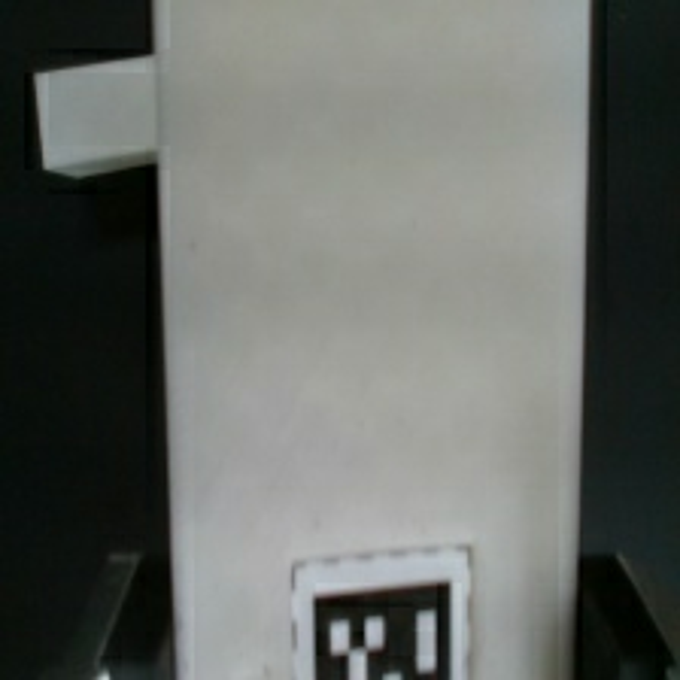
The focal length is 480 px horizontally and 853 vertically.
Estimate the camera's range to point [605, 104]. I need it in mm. The camera is 238mm from point [605, 104].
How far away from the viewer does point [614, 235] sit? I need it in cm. About 24.3cm.
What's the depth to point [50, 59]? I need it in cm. Around 21.0cm.
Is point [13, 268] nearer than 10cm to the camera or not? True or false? False.
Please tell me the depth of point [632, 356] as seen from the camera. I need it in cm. That's 24.9cm.
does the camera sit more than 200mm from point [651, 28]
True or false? True.
